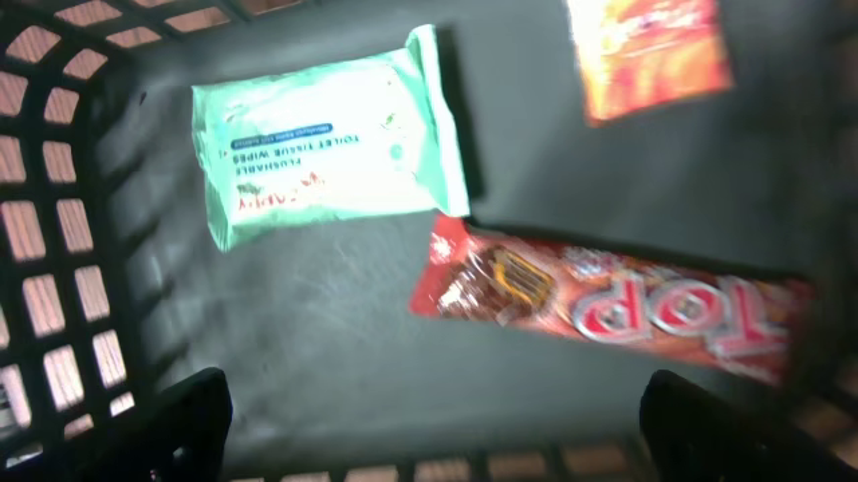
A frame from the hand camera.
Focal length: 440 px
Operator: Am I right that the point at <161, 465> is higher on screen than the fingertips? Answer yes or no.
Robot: No.
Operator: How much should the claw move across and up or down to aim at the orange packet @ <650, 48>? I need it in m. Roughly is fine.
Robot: 0.09 m right and 0.07 m up in the end effector's frame.
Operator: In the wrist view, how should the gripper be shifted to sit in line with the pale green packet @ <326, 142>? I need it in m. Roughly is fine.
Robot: Shift it 0.05 m left and 0.02 m up.
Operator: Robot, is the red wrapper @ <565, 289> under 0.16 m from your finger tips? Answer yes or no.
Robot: yes
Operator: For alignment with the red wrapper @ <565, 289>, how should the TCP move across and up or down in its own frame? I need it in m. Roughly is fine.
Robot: The in-plane displacement from the gripper axis to the red wrapper @ <565, 289> amounts to 0.06 m right and 0.04 m down.
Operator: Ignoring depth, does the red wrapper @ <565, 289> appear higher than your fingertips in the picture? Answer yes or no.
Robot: Yes.
